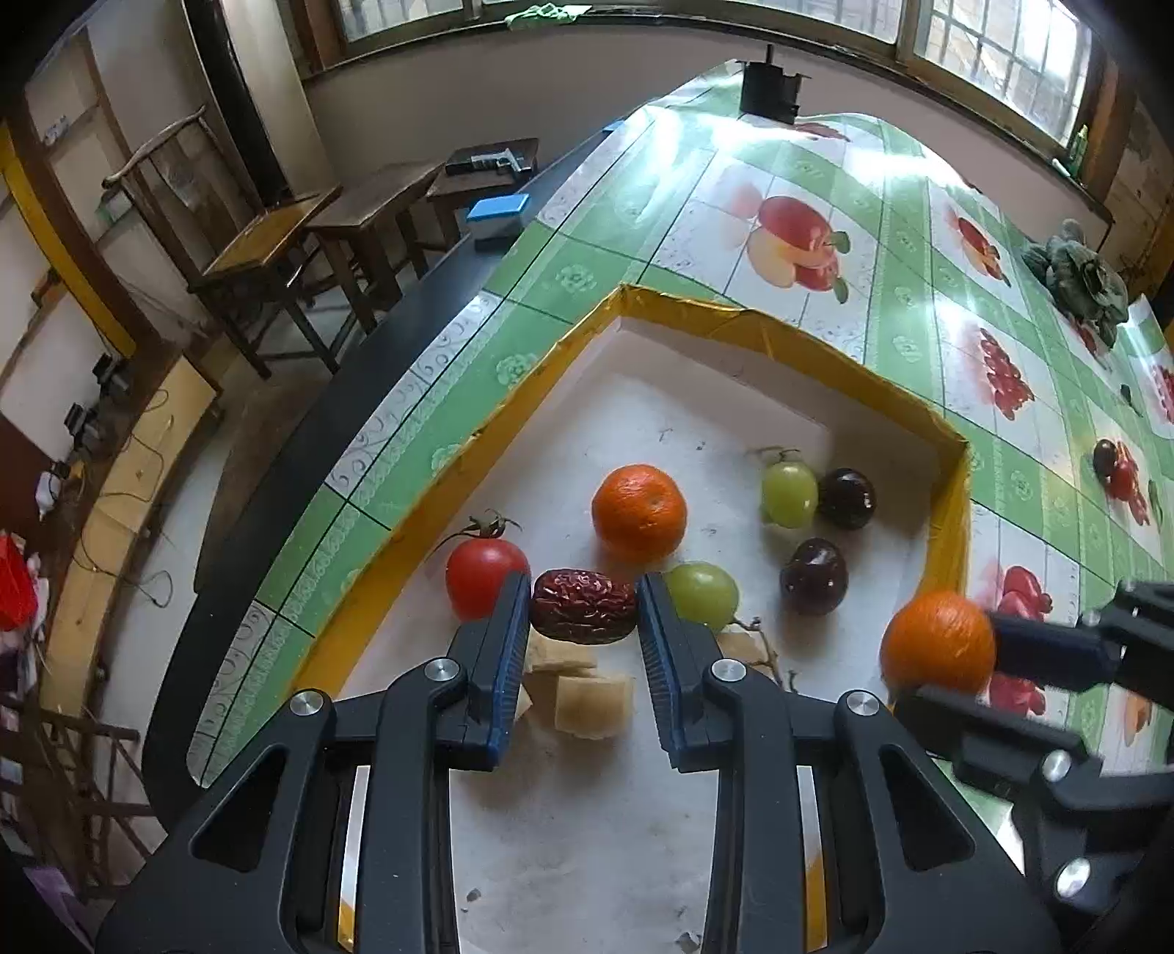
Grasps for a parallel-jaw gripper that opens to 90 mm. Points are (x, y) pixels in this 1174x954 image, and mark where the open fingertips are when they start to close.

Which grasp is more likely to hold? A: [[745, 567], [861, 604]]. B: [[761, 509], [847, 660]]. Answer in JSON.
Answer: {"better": "A", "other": "blocked"}

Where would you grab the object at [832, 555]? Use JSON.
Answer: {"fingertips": [[739, 548], [869, 616]]}

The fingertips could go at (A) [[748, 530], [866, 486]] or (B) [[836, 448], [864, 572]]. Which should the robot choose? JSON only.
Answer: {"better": "A", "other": "blocked"}

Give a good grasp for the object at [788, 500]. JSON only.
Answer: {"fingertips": [[746, 456], [875, 555]]}

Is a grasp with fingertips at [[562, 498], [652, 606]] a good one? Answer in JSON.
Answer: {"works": false, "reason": "blocked"}

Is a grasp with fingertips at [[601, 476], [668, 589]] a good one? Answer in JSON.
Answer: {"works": true}

